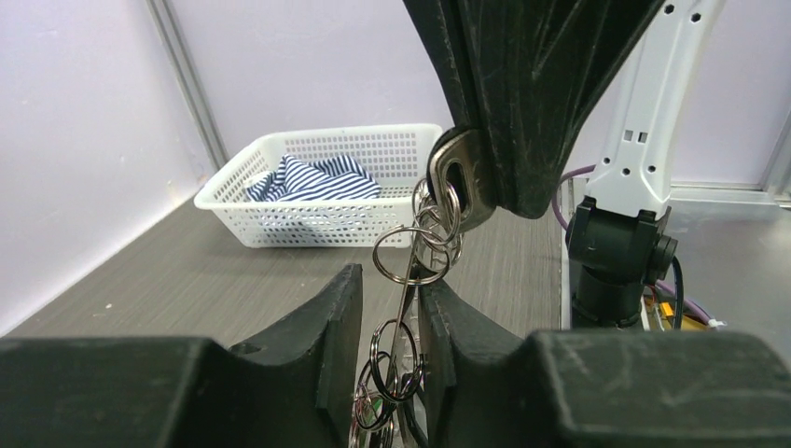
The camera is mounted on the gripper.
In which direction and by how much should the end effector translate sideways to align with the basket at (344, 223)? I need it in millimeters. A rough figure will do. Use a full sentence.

Seen from the wrist camera, the basket at (344, 223) is offset from the fingertips by 68mm to the left.

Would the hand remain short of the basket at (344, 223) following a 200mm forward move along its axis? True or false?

true

